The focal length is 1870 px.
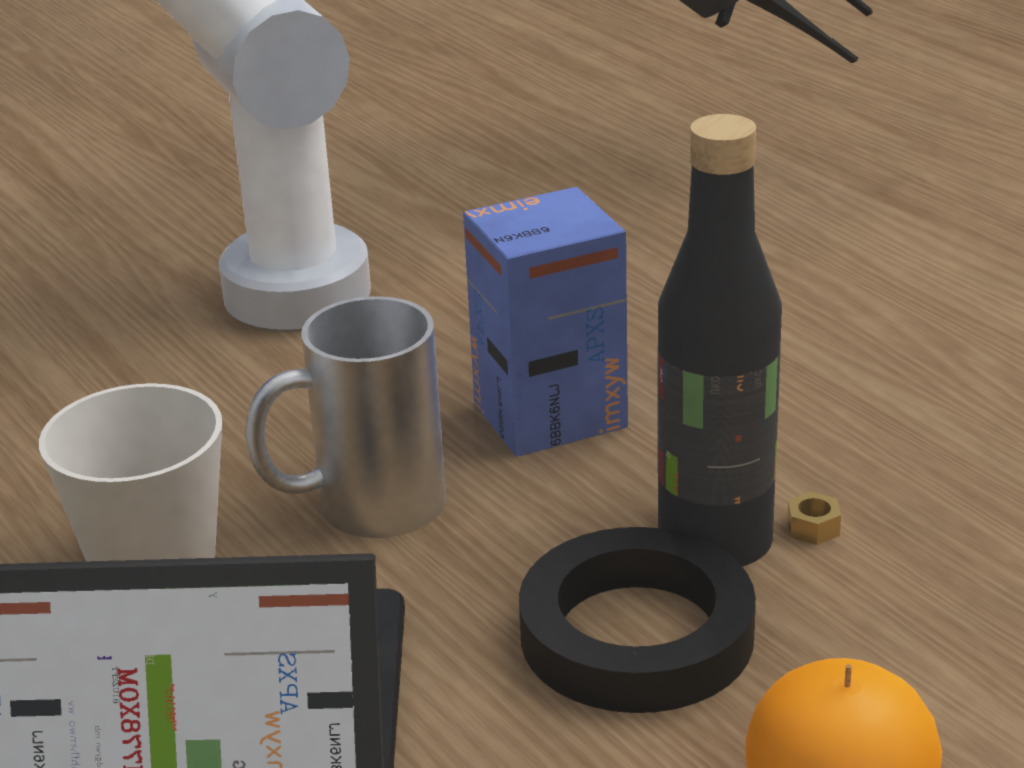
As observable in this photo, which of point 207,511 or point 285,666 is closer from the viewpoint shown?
point 285,666

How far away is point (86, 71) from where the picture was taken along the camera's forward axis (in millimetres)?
1583

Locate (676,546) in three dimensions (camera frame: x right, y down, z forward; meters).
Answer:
(0.082, 0.081, 0.933)

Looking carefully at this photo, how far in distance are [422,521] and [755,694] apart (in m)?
0.21

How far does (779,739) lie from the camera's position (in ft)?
2.48

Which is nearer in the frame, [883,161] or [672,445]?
[672,445]

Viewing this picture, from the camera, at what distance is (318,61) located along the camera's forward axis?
3.633ft

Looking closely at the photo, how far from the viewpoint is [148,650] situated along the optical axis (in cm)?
64.9

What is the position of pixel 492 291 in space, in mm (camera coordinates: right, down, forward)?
(-11, -50, 1021)

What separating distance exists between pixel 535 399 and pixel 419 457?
91 millimetres

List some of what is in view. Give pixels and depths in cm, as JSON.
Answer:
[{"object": "mug", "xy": [364, 417], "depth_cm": 95.2}, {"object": "nut", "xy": [814, 518], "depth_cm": 96.6}]

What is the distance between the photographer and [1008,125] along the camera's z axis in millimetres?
1412

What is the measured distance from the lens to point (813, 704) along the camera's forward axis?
0.76 meters

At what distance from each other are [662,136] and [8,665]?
34.27 inches

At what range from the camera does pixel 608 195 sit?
1.34 metres

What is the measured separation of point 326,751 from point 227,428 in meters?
0.46

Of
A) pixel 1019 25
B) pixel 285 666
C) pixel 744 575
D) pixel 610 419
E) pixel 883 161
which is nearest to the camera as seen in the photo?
pixel 285 666

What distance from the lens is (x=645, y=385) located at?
111.2 centimetres
